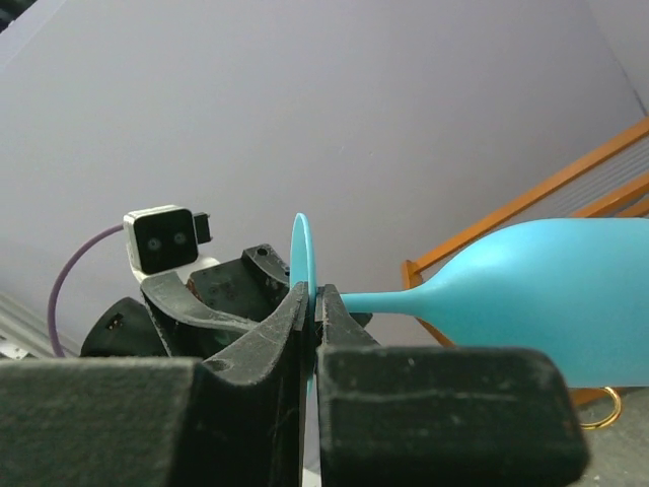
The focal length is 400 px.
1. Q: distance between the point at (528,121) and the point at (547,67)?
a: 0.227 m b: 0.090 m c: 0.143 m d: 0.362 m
b
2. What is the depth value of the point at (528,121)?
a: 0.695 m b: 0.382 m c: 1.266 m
a
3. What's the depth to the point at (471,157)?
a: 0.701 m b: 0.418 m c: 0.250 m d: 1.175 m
a
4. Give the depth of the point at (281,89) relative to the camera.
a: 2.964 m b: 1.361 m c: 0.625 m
c
